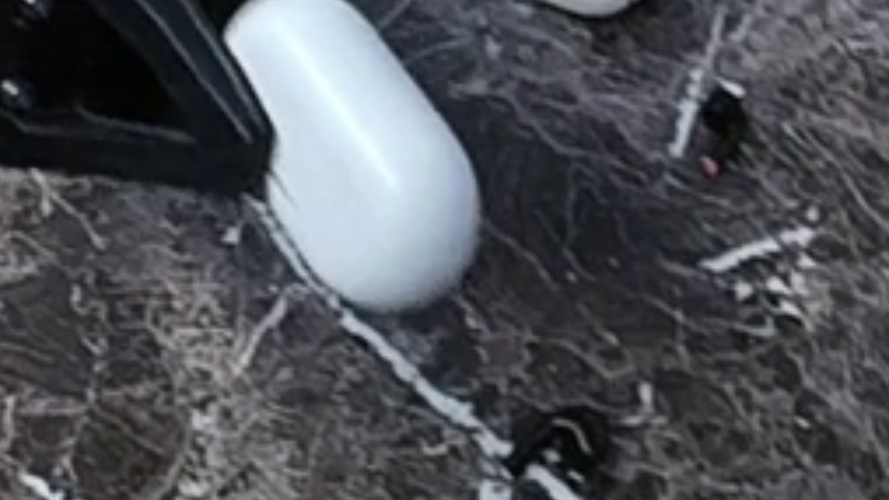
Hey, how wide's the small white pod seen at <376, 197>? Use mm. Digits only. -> 34
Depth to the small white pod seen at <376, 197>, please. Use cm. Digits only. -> 20
